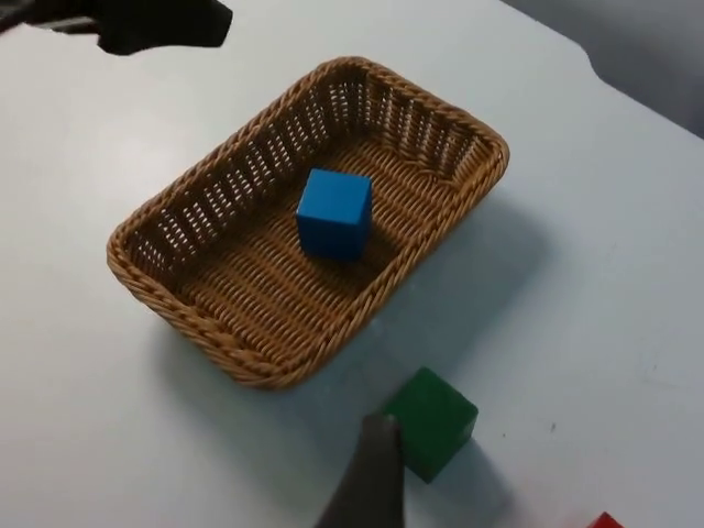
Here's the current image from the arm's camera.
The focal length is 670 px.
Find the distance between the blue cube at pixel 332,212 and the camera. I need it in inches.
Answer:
Roughly 20.6 inches
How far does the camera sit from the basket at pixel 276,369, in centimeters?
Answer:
Roughly 44.6 centimeters
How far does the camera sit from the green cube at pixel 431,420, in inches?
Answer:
Roughly 17.5 inches
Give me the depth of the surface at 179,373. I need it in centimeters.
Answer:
Roughly 52.4 centimeters
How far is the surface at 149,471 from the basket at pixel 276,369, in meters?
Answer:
Roughly 0.128 meters
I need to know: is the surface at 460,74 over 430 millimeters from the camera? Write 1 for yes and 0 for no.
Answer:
1
